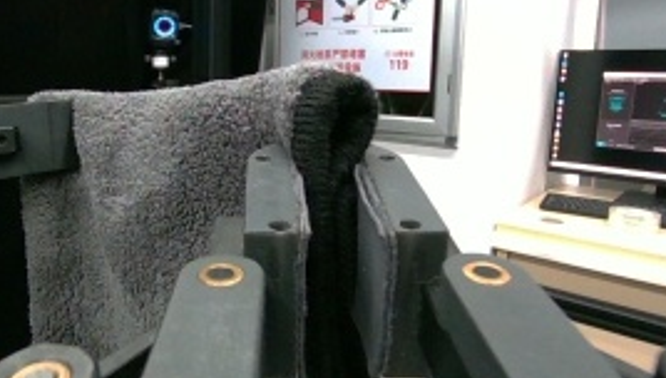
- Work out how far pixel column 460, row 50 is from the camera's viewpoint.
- About 1.31 m.
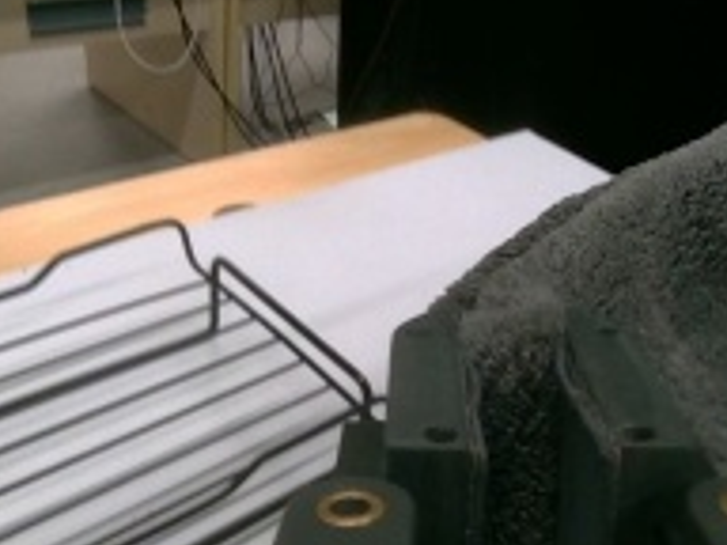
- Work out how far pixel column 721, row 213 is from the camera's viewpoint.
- About 0.14 m.
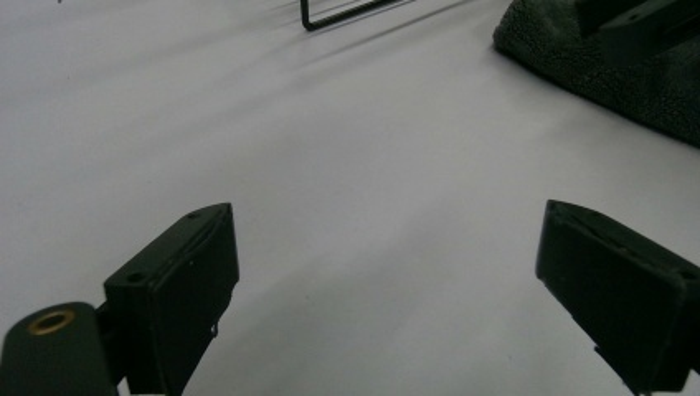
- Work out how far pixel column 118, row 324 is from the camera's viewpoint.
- About 0.06 m.
